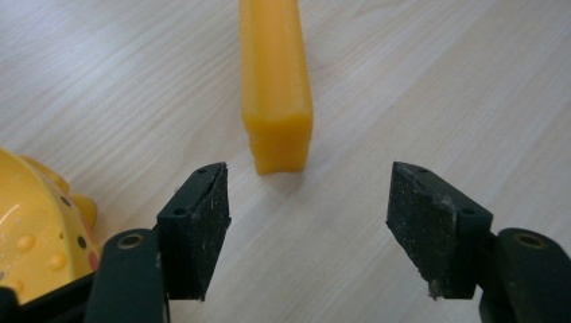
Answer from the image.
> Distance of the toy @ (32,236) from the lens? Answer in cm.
14.7
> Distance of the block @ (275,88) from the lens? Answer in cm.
12.0
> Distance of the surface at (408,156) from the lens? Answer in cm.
18.3
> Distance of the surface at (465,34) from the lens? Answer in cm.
22.1
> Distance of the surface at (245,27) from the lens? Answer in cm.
13.7
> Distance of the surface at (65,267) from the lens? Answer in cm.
14.2
